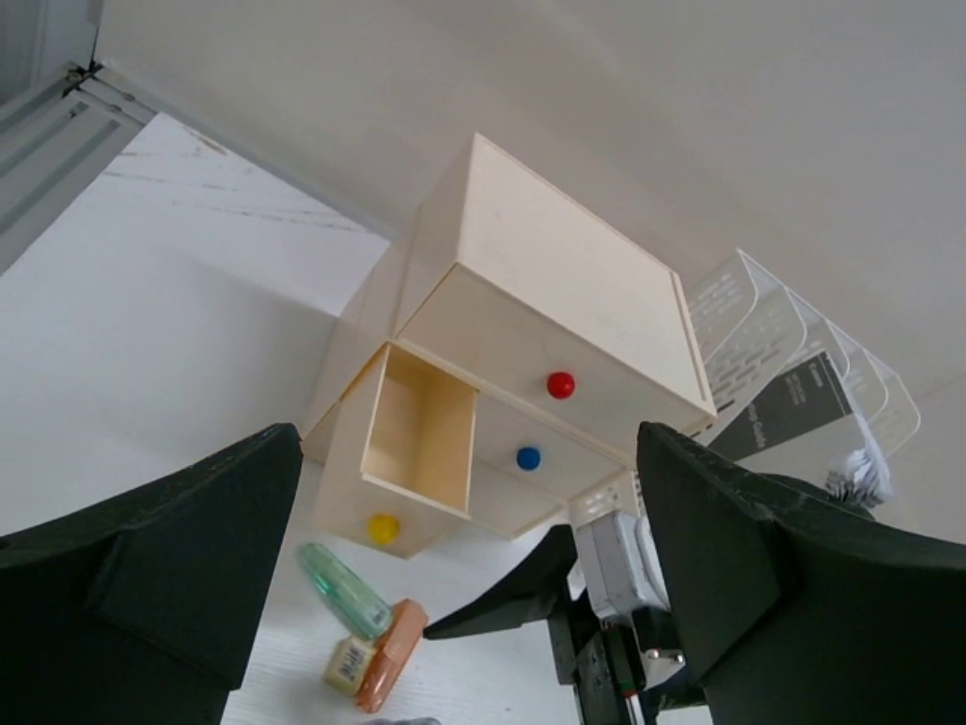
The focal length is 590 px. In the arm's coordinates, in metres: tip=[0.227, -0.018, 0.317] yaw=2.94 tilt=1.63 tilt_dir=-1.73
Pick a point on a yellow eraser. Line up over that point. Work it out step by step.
Yellow eraser: pixel (347, 668)
Going straight down, the gripper lands at: (160, 705)
Error right in the image ≈ 0.107 m
Error up in the image ≈ 0.035 m
Image right, in the arm's axes = (cos(yaw), sin(yaw)) = (cos(2.94), sin(2.94)) = (-0.980, 0.200)
Image up, in the arm's axes = (-sin(yaw), cos(yaw)) = (-0.200, -0.980)
Move = error right · image right + error up · image up = 0.107 · (-0.980, 0.200) + 0.035 · (-0.200, -0.980) = (-0.112, -0.013) m
Goal = tip + move = (0.227, -0.018) + (-0.112, -0.013) = (0.115, -0.031) m
Distance to move = √((-0.112)² + (-0.013)²) = 0.113 m
Lined up already (within 0.02 m)? 0.113 ≥ 0.02, so no
